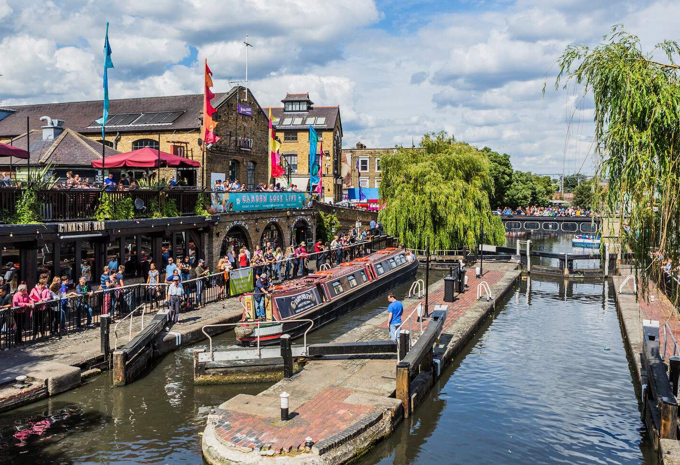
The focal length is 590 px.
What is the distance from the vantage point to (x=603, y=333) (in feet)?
62.3

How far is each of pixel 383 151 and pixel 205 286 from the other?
50.8m

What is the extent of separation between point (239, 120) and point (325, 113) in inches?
854

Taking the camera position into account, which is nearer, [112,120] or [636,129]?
[636,129]

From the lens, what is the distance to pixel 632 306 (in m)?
21.3

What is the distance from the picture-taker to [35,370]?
11.5m

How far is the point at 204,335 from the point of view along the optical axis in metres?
15.9

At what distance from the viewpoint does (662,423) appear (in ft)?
30.8

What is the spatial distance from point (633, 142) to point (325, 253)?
19.8 metres

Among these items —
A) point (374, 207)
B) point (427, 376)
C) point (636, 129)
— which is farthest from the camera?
point (374, 207)

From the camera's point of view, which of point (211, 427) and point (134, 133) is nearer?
point (211, 427)

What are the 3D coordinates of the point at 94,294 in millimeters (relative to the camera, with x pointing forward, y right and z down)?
(15370, -6496, 1642)

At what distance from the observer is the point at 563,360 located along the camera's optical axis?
15.6 m

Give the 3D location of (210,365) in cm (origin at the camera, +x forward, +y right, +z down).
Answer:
(1276, -281, 286)

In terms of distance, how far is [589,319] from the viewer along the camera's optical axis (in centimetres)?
2128

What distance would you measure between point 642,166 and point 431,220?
22.8 m

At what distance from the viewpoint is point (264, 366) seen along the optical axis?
13.0m

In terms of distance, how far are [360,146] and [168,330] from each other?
182ft

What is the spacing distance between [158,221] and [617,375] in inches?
542

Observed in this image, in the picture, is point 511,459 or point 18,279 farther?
point 18,279

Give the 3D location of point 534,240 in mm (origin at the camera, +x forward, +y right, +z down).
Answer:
(63820, 20373, 741)

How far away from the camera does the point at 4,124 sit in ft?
105

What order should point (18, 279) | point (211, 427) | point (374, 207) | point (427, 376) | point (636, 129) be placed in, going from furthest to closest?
point (374, 207), point (18, 279), point (427, 376), point (211, 427), point (636, 129)
